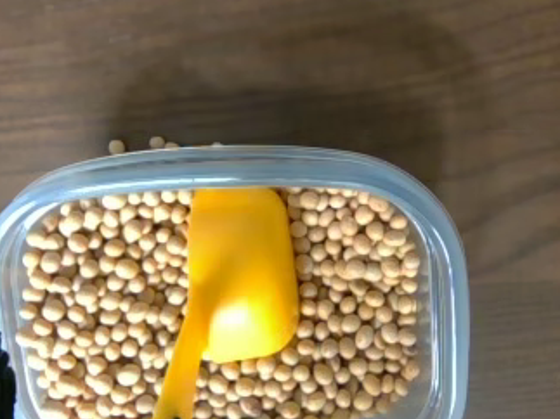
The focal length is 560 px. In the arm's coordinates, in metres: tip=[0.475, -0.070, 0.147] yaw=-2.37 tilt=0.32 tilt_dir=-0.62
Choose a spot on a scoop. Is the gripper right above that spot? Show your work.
Scoop: at (243, 291)
Where the gripper would land: (288, 227)
Error right in the picture ≈ -0.014 m
Error up in the picture ≈ -0.017 m
Picture right, in the arm's axes = (cos(yaw), sin(yaw)) = (cos(-2.37), sin(-2.37)) = (-0.717, -0.697)
Picture up, in the arm's axes = (-sin(yaw), cos(yaw)) = (0.697, -0.717)
Move = error right * picture right + error up * picture up = -0.014 * (-0.717, -0.697) + (-0.017) * (0.697, -0.717) = (-0.002, 0.022) m
New position = tip + move = (0.475, -0.070) + (-0.002, 0.022) = (0.473, -0.048) m
Distance to move = sqrt((-0.002)^2 + 0.022^2) = 0.022 m
Lined up (within 0.02 m)? 0.022 >= 0.02, so no
